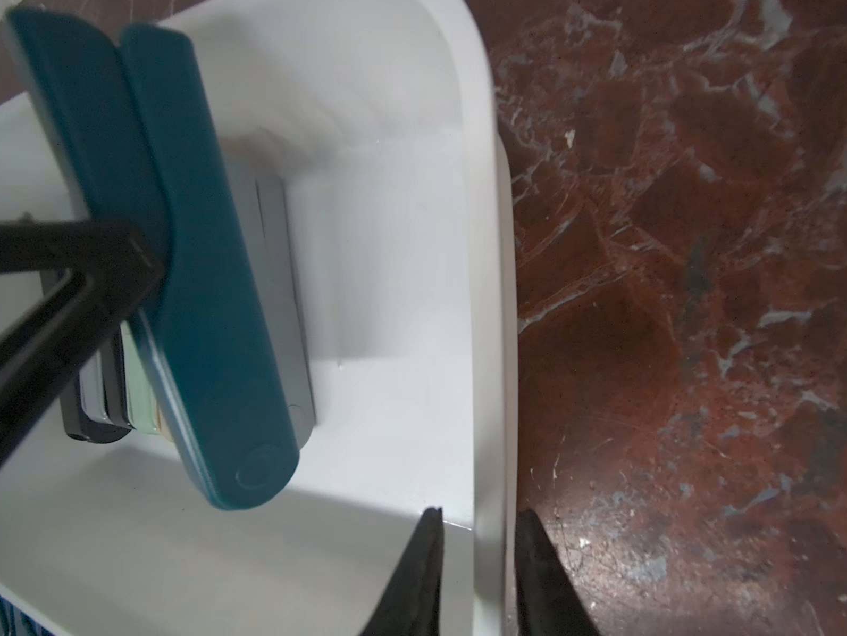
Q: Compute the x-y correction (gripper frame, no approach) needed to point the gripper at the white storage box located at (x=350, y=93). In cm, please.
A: left 5.2, then up 9.9
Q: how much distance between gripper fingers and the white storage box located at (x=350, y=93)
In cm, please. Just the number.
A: 15.4
